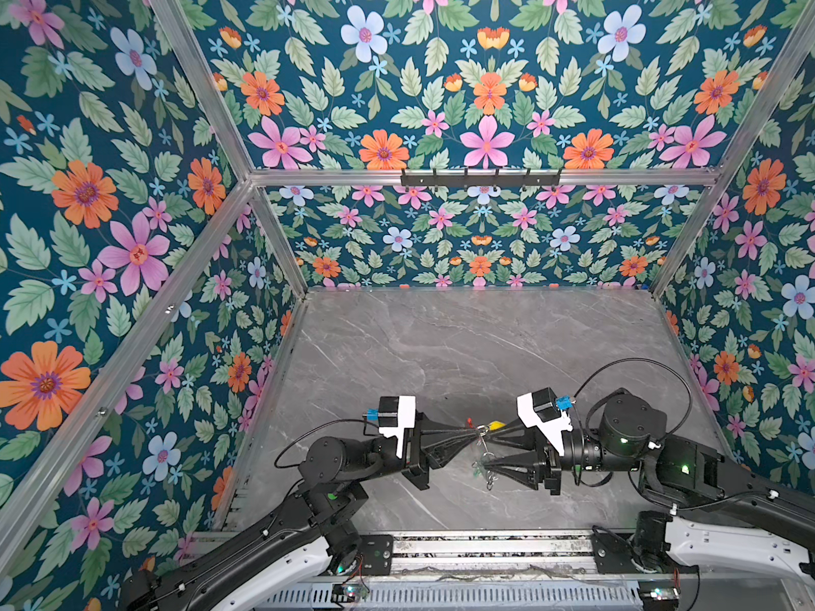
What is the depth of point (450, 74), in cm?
78.1
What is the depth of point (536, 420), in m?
0.464
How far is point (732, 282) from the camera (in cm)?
93.8
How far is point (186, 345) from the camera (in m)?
0.770
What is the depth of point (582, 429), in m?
0.516
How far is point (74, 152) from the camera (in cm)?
54.9
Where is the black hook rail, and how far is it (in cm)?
(467, 179), 94.5 cm
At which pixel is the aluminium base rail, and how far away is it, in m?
(446, 557), 0.769 m
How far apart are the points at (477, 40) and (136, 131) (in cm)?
64.1
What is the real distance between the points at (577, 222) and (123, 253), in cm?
103.5
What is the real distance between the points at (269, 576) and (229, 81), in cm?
94.7
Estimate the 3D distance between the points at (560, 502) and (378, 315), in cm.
72.0
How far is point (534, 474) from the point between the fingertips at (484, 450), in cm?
7.5
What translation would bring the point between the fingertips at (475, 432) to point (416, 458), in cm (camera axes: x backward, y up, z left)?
2.9, -2.6, 7.9
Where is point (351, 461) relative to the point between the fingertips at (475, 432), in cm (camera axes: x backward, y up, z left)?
3.4, -2.8, 16.5
